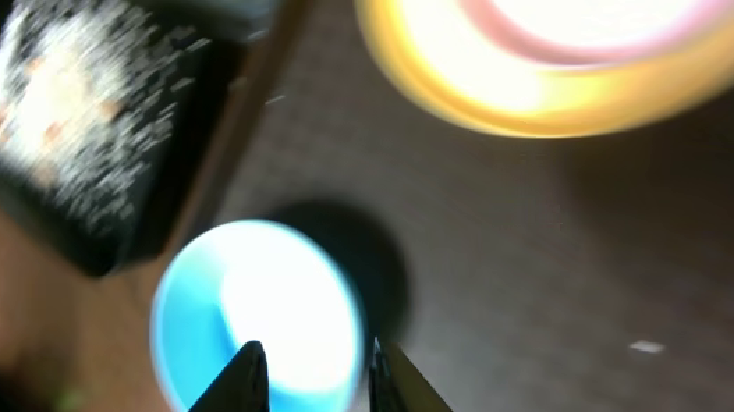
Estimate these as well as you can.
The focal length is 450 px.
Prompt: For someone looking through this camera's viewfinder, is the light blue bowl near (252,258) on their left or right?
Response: left

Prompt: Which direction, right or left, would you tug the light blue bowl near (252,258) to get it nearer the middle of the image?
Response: right

